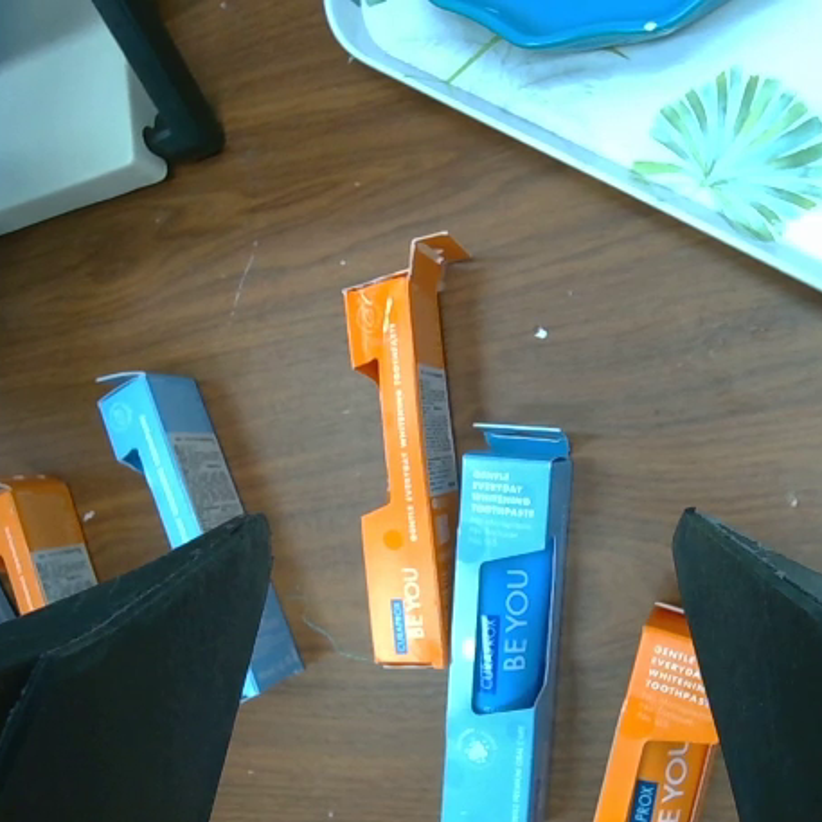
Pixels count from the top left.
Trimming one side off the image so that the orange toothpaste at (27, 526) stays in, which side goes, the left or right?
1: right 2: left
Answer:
1: right
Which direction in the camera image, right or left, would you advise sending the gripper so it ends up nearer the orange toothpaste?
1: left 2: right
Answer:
1: left
